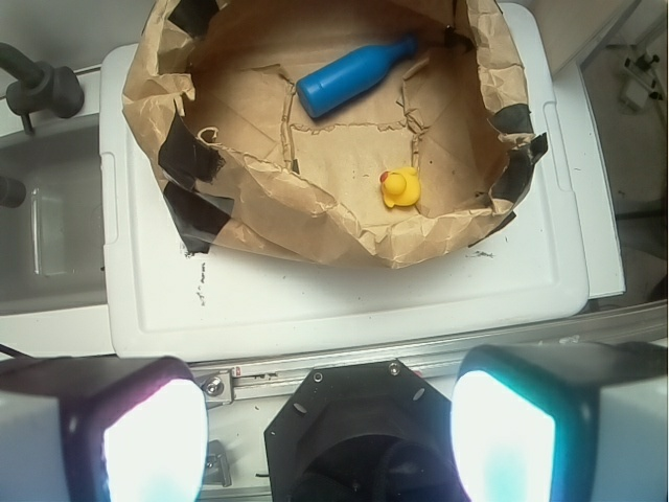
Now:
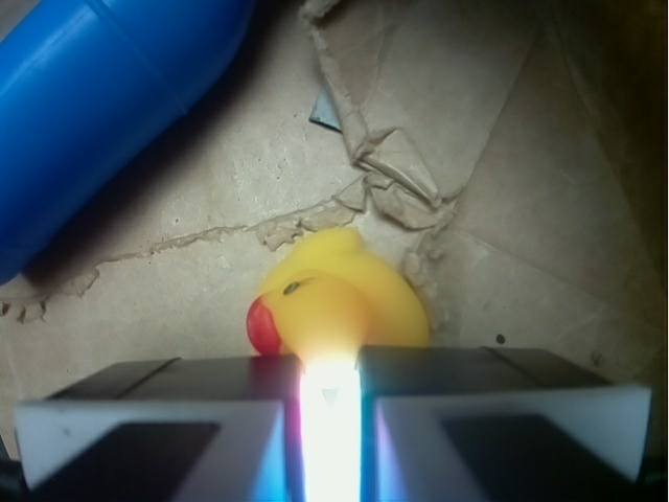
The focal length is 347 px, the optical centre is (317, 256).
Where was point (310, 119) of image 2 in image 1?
[396, 101]
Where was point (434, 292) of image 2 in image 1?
[417, 148]
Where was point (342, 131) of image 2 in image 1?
[403, 106]
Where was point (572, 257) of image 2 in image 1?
[452, 148]
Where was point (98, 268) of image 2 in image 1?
[335, 125]
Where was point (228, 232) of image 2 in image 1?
[370, 124]
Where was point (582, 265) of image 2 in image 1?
[454, 150]
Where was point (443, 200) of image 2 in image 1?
[424, 128]
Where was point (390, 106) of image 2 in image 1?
[417, 102]
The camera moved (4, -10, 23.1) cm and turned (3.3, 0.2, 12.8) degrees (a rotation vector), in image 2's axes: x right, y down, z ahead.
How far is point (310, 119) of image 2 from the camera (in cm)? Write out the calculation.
Same point in image 1: (396, 101)
Lens distortion: small
Without the rotation = (396, 101) rotated by (-3.3, -0.2, -12.8) degrees = (360, 111)
Parallax in x = 360 − 310 = 50 px
Pixels from centre = 360 − 317 = 43 px
Depth = (focal length × move right − pixels from centre × move ahead) / parallax = (347 × 4 − 43 × 23.1) / 50 = (1388 − 993.3) / 50 = 394.7 / 50 = 7.9 cm
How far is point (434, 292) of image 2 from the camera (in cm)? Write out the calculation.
Same point in image 1: (417, 148)
Lens distortion: small
Without the rotation = (417, 148) rotated by (-3.3, -0.2, -12.8) degrees = (390, 151)
Parallax in y = 151 − 292 = -141 px
Pixels from centre = 151 − 256 = -105 px
Depth = (focal length × move down − pixels from centre × move ahead) / parallax = (347 × (-10) − (-105) × 23.1) / (-141) = (-3470 − (-2425.5)) / (-141) = -1044.5 / (-141) = 7.4 cm
